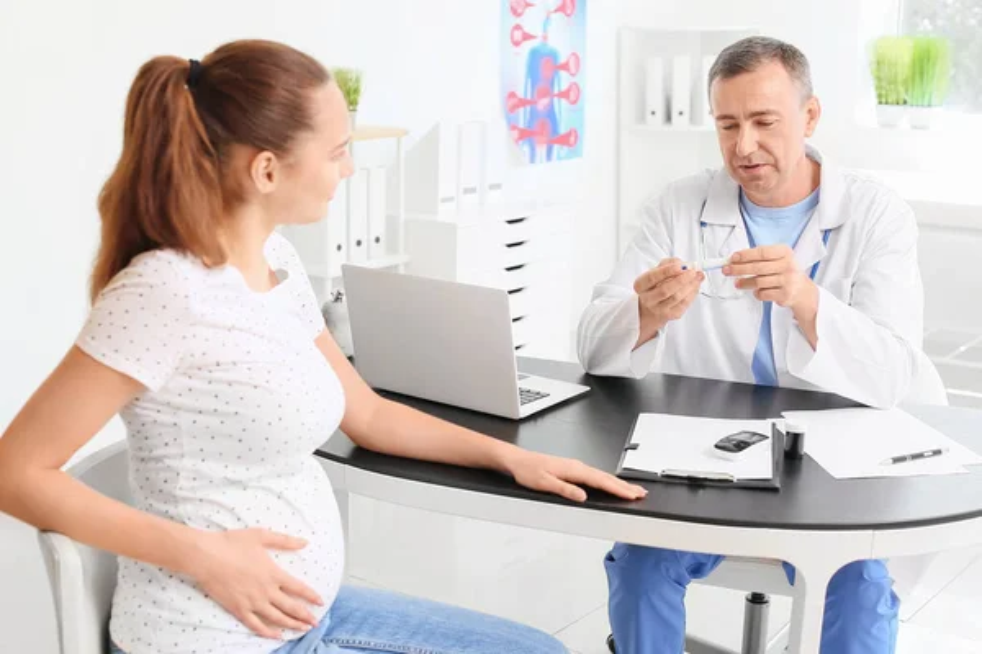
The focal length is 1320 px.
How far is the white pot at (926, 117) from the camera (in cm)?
532.4
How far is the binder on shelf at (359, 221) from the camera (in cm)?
391.8
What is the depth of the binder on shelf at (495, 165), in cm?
489.1
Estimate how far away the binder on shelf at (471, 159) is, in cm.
465.6
